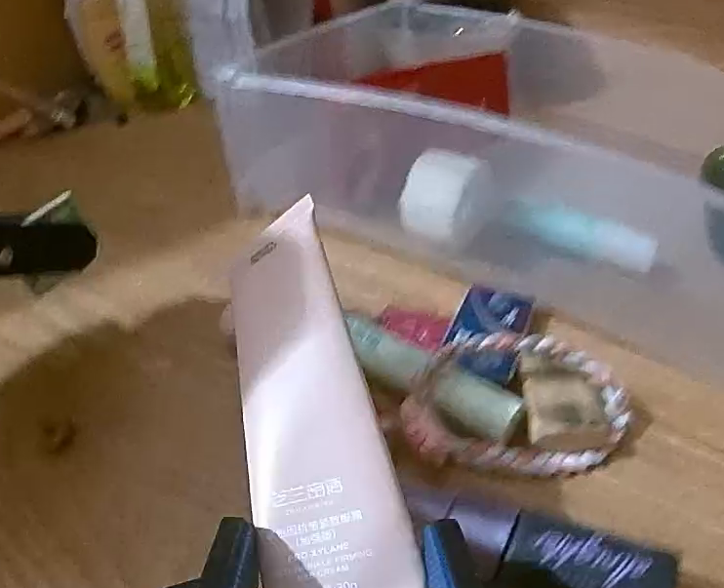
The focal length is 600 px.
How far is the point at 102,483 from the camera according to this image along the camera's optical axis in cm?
17.6

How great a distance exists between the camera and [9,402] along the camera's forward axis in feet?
0.679

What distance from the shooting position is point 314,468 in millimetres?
119

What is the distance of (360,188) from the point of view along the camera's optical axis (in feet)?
0.828

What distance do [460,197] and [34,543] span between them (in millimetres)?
192

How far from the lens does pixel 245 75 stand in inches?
9.72

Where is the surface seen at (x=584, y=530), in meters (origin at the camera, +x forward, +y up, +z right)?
(0.132, -0.056, 0.056)

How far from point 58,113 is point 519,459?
0.426 meters

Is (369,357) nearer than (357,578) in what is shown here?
No

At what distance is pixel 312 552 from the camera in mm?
107

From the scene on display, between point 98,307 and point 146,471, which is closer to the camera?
point 146,471

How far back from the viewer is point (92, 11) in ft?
1.307

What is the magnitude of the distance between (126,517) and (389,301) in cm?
12.9

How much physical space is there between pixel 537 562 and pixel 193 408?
12.6cm

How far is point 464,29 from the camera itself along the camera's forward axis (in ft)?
1.107

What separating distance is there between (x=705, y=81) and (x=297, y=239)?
24.3 centimetres

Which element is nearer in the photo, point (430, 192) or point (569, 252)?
point (569, 252)

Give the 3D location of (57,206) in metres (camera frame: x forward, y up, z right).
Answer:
(0.204, 0.036, -0.113)

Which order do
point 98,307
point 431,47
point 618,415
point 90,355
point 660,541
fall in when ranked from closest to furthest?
point 660,541 → point 618,415 → point 90,355 → point 98,307 → point 431,47

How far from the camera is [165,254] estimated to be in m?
0.279

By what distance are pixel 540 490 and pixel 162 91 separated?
0.394 metres

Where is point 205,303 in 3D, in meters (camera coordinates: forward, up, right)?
(0.247, -0.003, -0.065)

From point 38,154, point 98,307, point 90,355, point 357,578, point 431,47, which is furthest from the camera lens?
point 38,154
